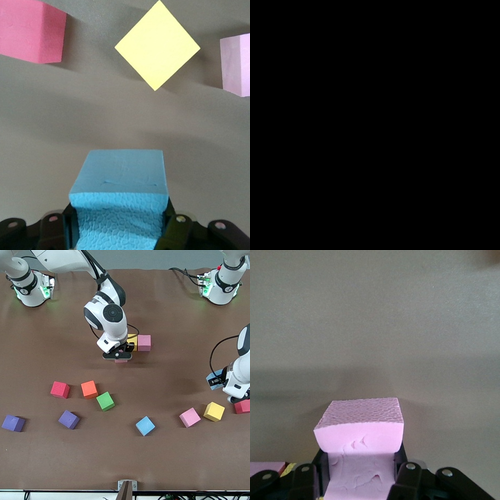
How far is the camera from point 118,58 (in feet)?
0.902

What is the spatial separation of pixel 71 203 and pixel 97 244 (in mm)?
32

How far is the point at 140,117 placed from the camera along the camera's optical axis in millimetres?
296

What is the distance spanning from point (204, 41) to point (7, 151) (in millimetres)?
325

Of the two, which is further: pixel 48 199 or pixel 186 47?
pixel 48 199

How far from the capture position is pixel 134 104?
291 millimetres

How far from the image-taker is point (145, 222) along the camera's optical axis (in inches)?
4.95

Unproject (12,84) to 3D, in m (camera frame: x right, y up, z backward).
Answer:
(-0.155, 0.057, -0.302)

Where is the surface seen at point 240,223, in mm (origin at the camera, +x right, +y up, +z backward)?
(187, -160, -331)

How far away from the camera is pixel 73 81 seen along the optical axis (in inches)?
11.47

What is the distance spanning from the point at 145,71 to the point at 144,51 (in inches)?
0.78

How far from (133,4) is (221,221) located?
0.811 feet

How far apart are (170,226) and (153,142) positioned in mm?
201

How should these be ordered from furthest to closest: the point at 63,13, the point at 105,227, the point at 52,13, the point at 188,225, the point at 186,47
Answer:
the point at 63,13 > the point at 52,13 > the point at 186,47 > the point at 105,227 > the point at 188,225

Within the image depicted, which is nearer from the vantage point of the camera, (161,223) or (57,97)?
(161,223)

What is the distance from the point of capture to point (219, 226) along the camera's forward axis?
0.104 metres

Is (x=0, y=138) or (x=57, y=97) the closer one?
(x=57, y=97)

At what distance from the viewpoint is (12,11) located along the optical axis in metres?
0.217

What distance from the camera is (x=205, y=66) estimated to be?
26.6cm

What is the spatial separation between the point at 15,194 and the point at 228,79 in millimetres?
369

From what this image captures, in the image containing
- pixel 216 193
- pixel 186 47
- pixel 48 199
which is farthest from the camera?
pixel 48 199

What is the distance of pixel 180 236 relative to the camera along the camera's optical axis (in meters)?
0.093

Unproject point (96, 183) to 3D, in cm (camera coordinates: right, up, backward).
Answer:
(-1.7, -3.6, -13.3)
